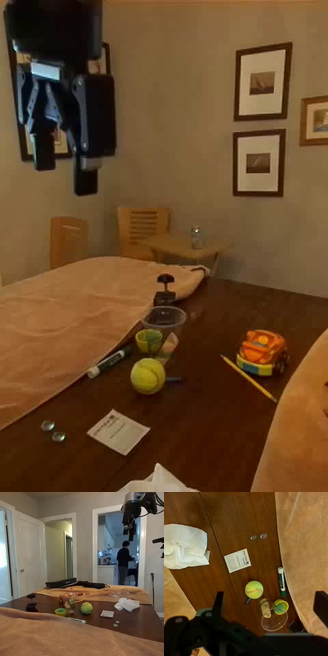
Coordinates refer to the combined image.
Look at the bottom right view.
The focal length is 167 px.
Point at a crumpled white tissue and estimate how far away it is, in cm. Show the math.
Location: (177, 545)
Endpoints: (173, 523), (180, 568)
Apparent span = sqrt((180 - 173)^2 + (568 - 523)^2) = 46 px
Actual span ≈ 13.0 cm
Distance = focal length * actual span / apparent span = 167 * 13.0 / 46 = 47.2 cm
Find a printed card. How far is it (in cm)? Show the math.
Location: (237, 560)
Endpoints: (226, 564), (248, 557)
Apparent span = sqrt((248 - 226)^2 + (564 - 557)^2) = 23 px
Actual span ≈ 8.1 cm
Distance = focal length * actual span / apparent span = 167 * 8.1 / 23 = 58.8 cm
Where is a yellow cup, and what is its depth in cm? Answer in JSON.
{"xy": [286, 604], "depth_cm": 64.7}
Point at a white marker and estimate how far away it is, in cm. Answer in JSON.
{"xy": [281, 579], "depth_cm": 61.6}
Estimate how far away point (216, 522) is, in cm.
50.7
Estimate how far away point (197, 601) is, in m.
0.592
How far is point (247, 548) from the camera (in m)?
0.558
